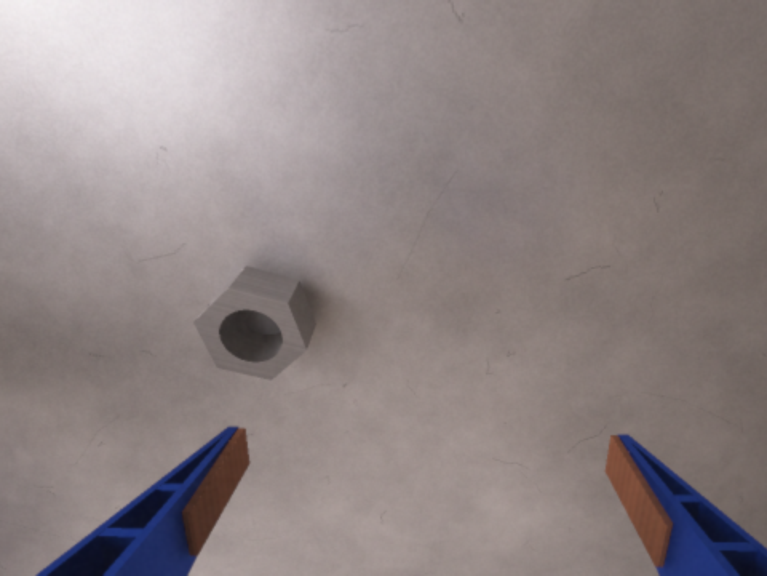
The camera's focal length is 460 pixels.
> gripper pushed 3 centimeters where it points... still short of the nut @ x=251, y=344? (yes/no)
yes
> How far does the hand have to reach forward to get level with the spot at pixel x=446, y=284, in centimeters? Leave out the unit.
5.7
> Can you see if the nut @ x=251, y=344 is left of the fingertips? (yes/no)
yes
